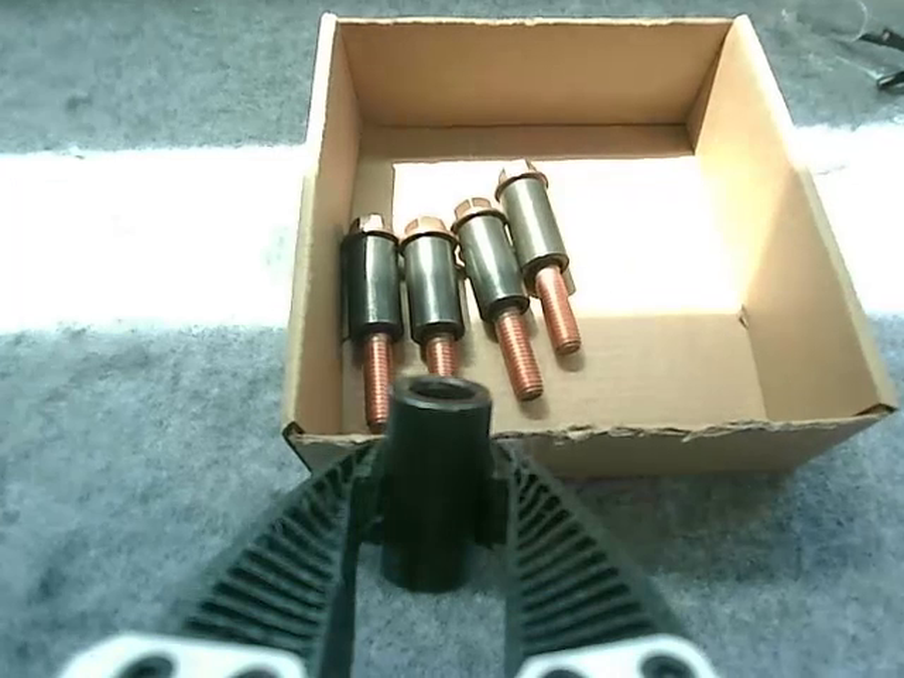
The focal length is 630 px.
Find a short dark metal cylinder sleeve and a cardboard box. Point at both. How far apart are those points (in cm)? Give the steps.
Short dark metal cylinder sleeve: at (438, 458), depth ≈ 11.6 cm
Cardboard box: at (729, 356), depth ≈ 21.9 cm
Difference in the image plane ≈ 9.6 cm
Depth difference = 21.9 - 11.6 = 10.3 cm
Straight-line distance = √(difference in the image plane² + depth difference²) = √(9.6² + 10.3²) = 14.1 cm
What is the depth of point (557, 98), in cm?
25.6
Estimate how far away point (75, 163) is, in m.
0.25
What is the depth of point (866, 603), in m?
0.18
